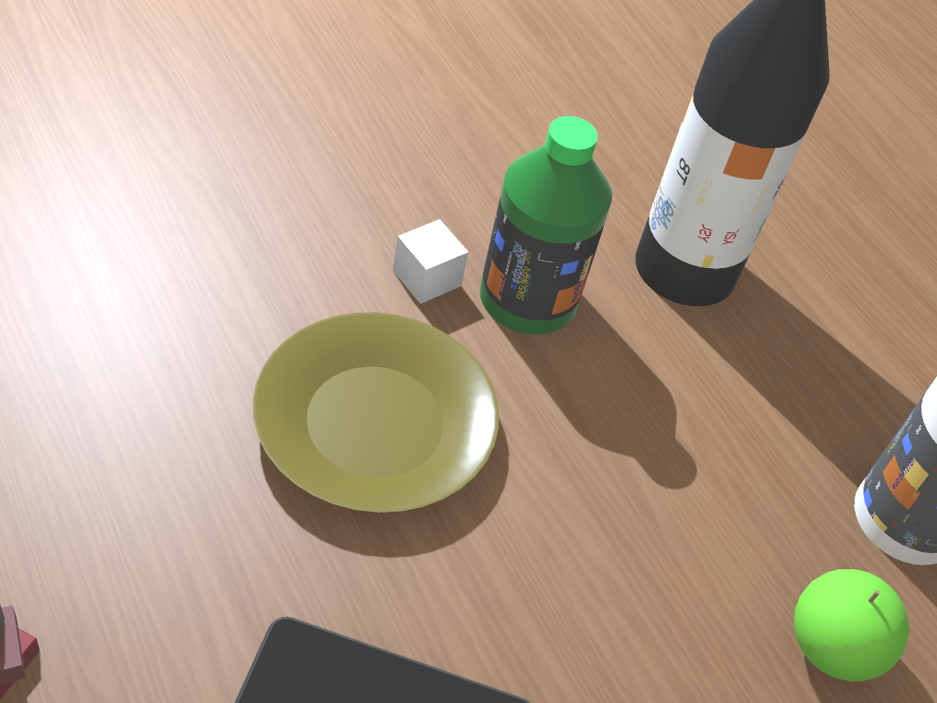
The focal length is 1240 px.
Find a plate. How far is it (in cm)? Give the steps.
Position in the image: (375, 412)
Opposite edges: (253, 412), (498, 412)
Apparent span = 498 − 253 = 245 px
Physical span ≈ 15.1 cm
Distance = focal length × physical span / apparent span = 1240 × 15.1 / 245 = 76.4 cm
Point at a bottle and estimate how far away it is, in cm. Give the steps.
Position in the image: (546, 231)
Opposite edges: (497, 213), (599, 236)
Apparent span = √((599 − 497)² + (236 − 213)²) = 105 px
Physical span ≈ 6.7 cm
Distance = focal length × physical span / apparent span = 1240 × 6.7 / 105 = 79.1 cm
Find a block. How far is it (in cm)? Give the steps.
Position in the image: (430, 261)
Opposite edges: (397, 275), (463, 246)
Apparent span = √((463 − 397)² + (275 − 246)²) = 72 px
Physical span ≈ 5.2 cm
Distance = focal length × physical span / apparent span = 1240 × 5.2 / 72 = 89.6 cm
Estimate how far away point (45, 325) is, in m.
0.793
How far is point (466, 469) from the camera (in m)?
0.749
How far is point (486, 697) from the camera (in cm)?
66.9
